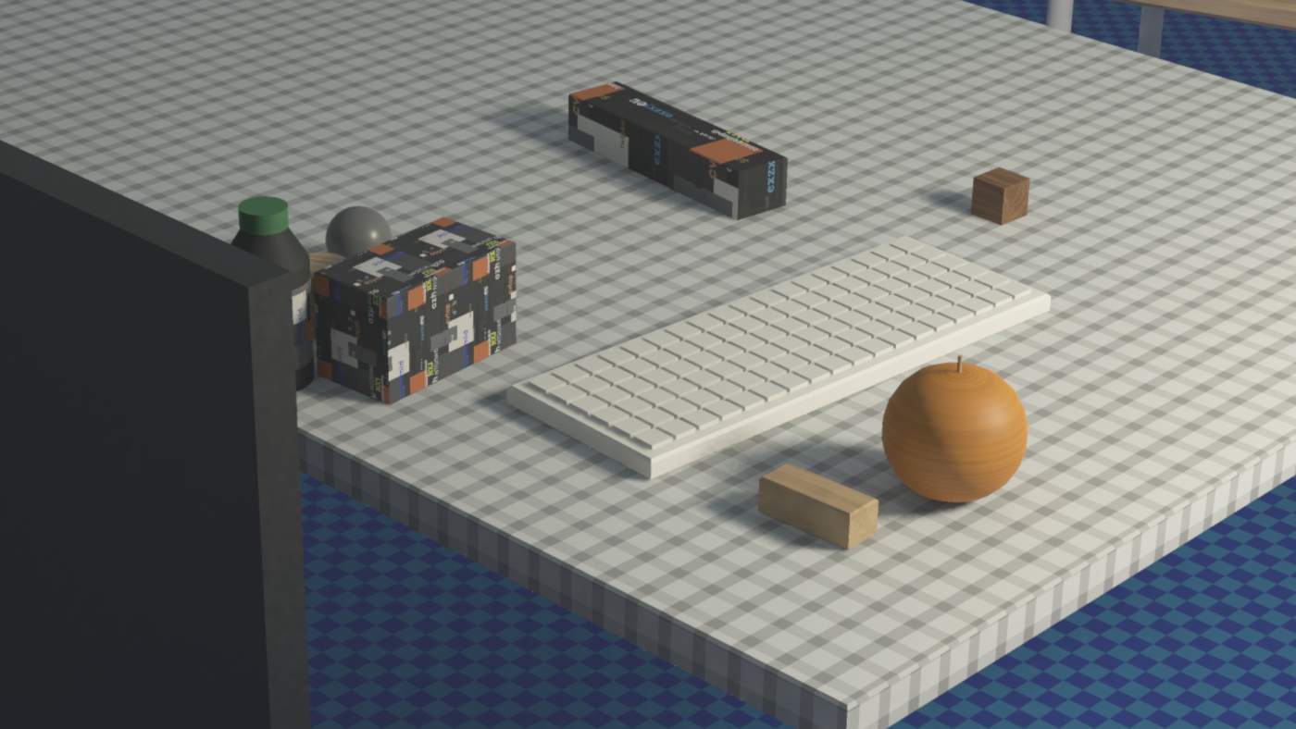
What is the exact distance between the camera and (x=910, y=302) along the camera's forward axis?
182.5 centimetres

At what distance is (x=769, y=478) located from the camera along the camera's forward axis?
5.205 ft

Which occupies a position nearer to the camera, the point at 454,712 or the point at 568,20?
the point at 568,20

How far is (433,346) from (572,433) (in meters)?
0.116

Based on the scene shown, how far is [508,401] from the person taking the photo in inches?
67.43

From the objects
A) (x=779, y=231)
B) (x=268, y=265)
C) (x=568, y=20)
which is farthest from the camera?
(x=568, y=20)

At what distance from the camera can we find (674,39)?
2322 mm

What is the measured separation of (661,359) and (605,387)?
0.167ft

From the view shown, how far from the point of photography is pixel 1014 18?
238.5cm

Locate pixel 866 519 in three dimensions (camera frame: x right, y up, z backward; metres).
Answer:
(0.122, -0.087, -1.565)

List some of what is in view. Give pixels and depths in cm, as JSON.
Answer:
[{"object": "box", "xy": [415, 309], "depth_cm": 170.4}, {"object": "block", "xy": [817, 506], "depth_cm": 156.5}]

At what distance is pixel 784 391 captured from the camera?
66.99 inches

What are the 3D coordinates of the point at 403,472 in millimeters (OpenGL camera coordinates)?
(-143, -63, -1636)

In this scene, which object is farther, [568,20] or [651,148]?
[568,20]

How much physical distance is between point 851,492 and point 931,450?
5.1 centimetres

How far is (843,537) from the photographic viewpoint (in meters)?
1.559

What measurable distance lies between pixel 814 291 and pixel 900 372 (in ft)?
0.342

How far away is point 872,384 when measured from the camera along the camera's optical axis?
174.4 cm
